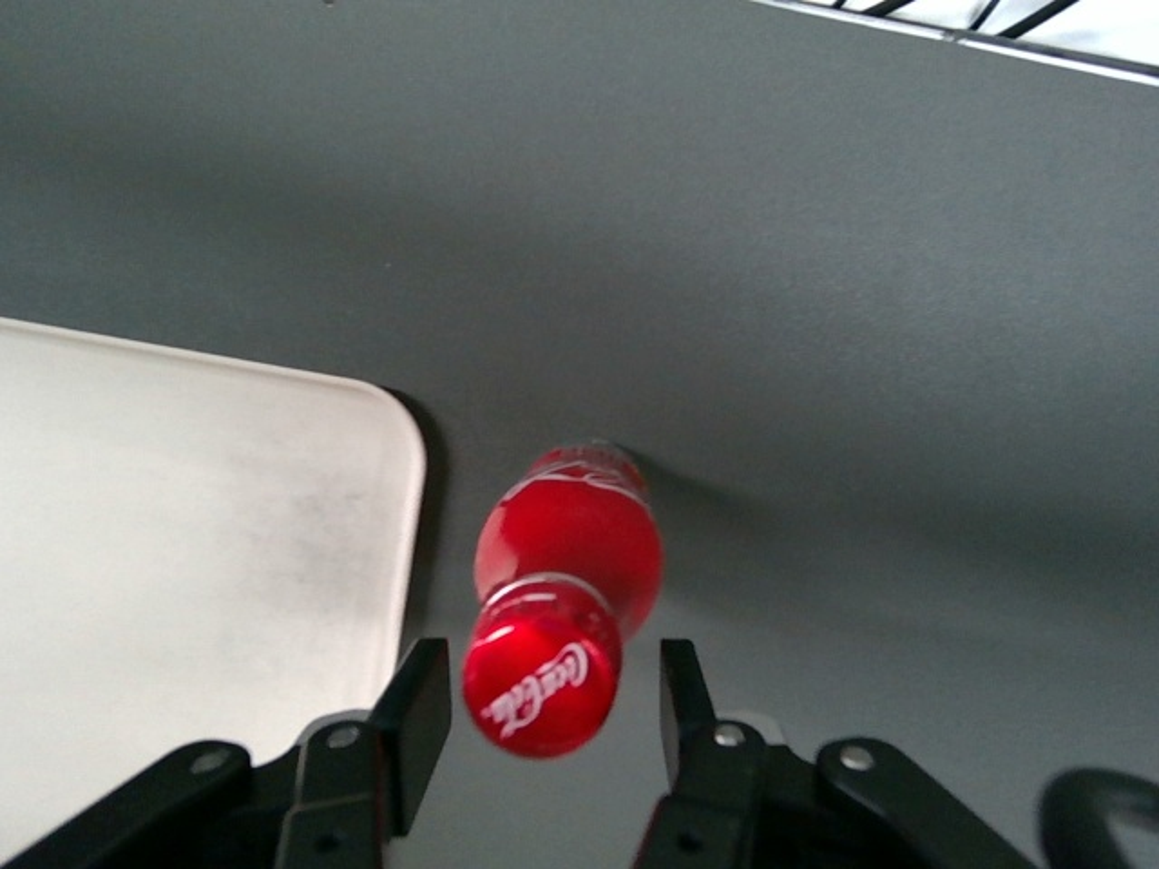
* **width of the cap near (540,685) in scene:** 1 inch.
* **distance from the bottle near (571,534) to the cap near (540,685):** 2 inches.
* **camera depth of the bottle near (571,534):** 6 inches.
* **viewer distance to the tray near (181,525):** 12 inches.
